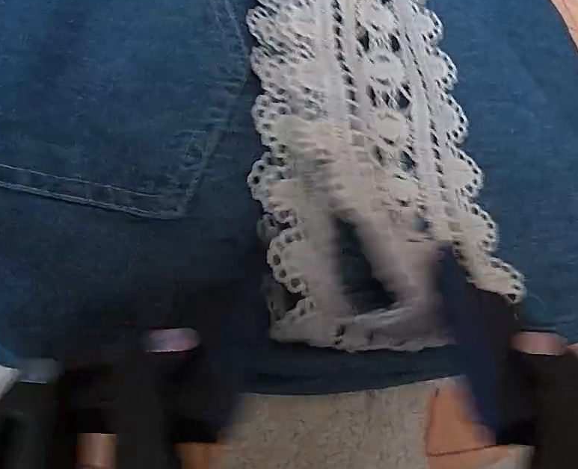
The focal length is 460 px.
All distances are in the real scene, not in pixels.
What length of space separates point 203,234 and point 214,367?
0.046m

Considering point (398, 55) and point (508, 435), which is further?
point (398, 55)

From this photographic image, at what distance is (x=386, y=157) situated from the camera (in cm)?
13.0

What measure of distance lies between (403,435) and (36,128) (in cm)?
14.1

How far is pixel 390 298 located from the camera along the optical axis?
12.0 cm

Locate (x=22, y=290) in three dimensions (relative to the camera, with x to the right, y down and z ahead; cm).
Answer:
(-6.4, 1.6, 9.7)

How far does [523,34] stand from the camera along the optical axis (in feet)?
0.587

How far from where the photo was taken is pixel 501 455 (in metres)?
0.153

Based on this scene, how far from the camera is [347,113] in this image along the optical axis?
129mm

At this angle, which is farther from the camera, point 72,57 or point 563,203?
point 563,203

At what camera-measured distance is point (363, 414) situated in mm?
136

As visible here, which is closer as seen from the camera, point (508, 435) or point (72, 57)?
point (508, 435)

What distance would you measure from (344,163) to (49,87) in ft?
0.277

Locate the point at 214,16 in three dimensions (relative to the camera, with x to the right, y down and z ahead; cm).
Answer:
(-2.6, -7.1, 14.0)

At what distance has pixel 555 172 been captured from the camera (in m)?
0.156

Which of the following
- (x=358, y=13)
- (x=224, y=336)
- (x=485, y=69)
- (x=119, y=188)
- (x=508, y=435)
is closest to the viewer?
(x=508, y=435)

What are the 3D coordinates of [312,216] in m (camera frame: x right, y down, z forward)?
(0.006, -0.005, 0.121)

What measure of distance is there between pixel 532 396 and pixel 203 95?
11.6 centimetres

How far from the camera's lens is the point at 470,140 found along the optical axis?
14.7 cm

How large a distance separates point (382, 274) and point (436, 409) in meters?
0.061

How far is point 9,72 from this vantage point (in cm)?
10.1

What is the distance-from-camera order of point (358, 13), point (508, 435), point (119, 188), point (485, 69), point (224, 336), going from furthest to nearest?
1. point (485, 69)
2. point (358, 13)
3. point (119, 188)
4. point (224, 336)
5. point (508, 435)

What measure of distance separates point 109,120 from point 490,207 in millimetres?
122
